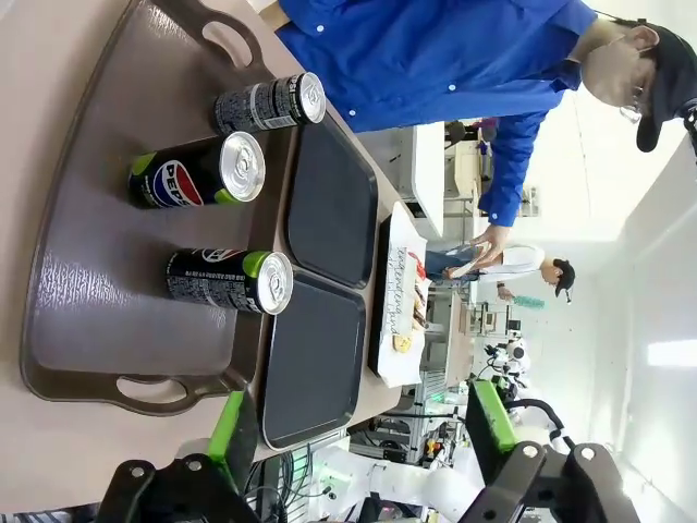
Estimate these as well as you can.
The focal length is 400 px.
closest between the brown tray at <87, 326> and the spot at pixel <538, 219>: the brown tray at <87, 326>
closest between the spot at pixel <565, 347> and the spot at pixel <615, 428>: the spot at pixel <615, 428>
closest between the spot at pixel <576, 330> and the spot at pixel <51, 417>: the spot at pixel <51, 417>
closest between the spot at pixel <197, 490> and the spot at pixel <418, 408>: the spot at pixel <197, 490>
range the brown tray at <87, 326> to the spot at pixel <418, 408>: 9.1 feet
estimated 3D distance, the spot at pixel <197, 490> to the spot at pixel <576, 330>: 18.1 feet
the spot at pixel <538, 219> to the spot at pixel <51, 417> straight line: 17.6 feet
